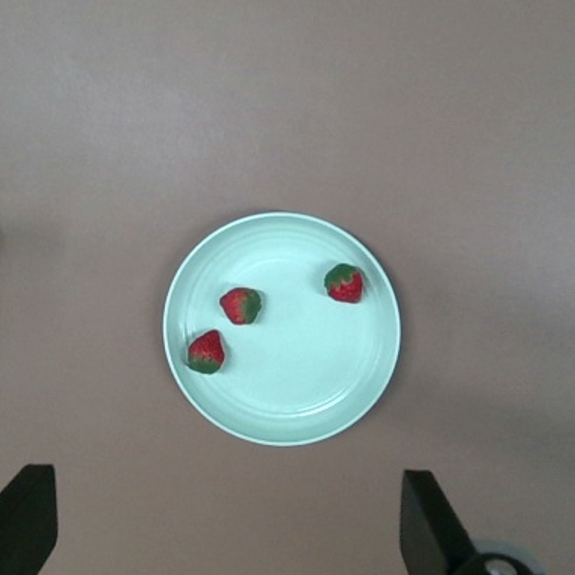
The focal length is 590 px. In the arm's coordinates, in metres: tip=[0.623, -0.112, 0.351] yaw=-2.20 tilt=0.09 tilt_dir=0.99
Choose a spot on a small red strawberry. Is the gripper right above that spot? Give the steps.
Small red strawberry: pixel (242, 301)
Spot straight below the gripper: (291, 316)
Gap right in the image ~ -0.038 m
Gap up in the image ~ 0.017 m
Image right, in the arm's axes = (cos(yaw), sin(yaw)) = (cos(-2.20), sin(-2.20)) = (-0.589, -0.808)
Image up, in the arm's axes = (-sin(yaw), cos(yaw)) = (0.808, -0.589)
Move = gap right * image right + gap up * image up = -0.038 * (-0.589, -0.808) + 0.017 * (0.808, -0.589) = (0.036, 0.021) m
Target = tip + move = (0.623, -0.112) + (0.036, 0.021) = (0.659, -0.091) m
Length of the move = sqrt(0.036**2 + 0.021**2) = 0.042 m
Lined up (within 0.02 m)? 0.042 >= 0.02, so no
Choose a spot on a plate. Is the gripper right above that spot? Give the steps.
Plate: pixel (310, 366)
Spot straight below the gripper: (291, 316)
Gap right in the image ~ 0.017 m
Gap up in the image ~ -0.045 m
Image right, in the arm's axes = (cos(yaw), sin(yaw)) = (cos(-2.20), sin(-2.20)) = (-0.589, -0.808)
Image up, in the arm's axes = (-sin(yaw), cos(yaw)) = (0.808, -0.589)
Move = gap right * image right + gap up * image up = 0.017 * (-0.589, -0.808) + (-0.045) * (0.808, -0.589) = (-0.046, 0.013) m
Target = tip + move = (0.623, -0.112) + (-0.046, 0.013) = (0.577, -0.099) m
Length of the move = sqrt((-0.046)**2 + 0.013**2) = 0.048 m
Lined up (within 0.02 m)? 0.048 >= 0.02, so no
